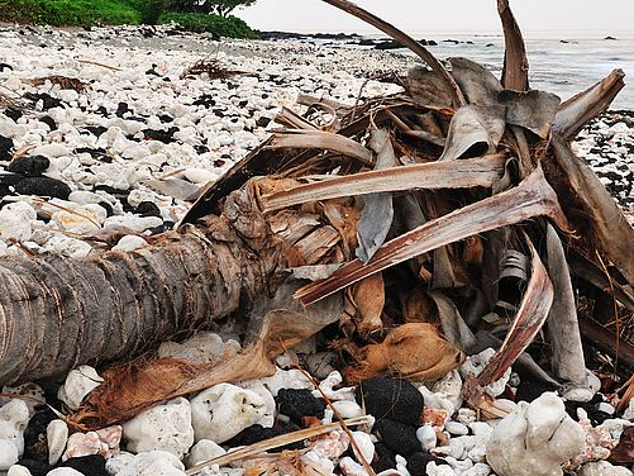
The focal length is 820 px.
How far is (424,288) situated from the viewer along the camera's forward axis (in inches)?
104

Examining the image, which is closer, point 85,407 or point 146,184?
point 85,407

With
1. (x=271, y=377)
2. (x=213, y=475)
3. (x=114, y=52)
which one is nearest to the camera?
(x=213, y=475)

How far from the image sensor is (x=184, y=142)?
5.27 meters

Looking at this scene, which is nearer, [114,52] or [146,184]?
[146,184]

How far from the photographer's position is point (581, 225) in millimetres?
2773

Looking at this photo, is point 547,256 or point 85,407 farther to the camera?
point 547,256

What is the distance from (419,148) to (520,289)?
26.0 inches

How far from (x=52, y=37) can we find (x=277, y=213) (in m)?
12.9

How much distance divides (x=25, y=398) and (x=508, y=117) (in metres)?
1.72

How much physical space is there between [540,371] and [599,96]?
981 millimetres

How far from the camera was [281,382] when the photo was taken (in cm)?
237

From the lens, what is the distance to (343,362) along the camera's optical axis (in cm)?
251

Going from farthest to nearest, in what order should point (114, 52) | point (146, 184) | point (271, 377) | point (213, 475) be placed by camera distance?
point (114, 52) → point (146, 184) → point (271, 377) → point (213, 475)

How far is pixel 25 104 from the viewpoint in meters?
5.50

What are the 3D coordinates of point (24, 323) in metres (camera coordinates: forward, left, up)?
(2.04, 0.72, -0.21)

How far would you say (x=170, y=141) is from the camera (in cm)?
526

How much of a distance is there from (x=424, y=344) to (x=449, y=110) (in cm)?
92

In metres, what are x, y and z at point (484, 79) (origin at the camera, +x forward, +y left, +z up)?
(2.86, -0.58, 0.55)

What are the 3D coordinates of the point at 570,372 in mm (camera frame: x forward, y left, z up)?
(2562, -804, -428)

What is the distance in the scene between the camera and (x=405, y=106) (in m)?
2.99

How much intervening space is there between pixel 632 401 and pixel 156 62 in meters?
7.39

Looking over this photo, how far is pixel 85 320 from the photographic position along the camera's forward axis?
7.11 ft
